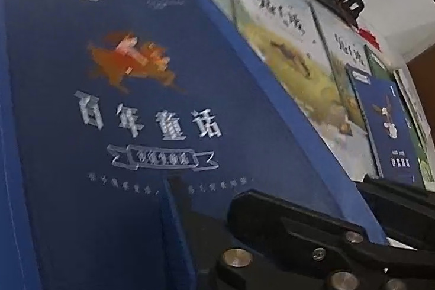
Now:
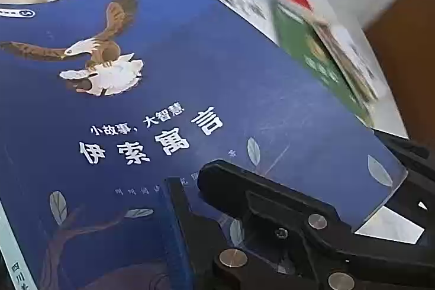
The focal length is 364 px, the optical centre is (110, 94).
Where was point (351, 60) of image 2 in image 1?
[413, 106]
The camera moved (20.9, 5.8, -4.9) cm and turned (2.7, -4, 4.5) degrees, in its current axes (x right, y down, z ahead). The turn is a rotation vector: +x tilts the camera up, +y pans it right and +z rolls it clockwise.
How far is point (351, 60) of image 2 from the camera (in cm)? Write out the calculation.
Match in image 1: (413, 106)
Lens distortion: too large to triangulate
Depth by eye ≈ 53.6 cm
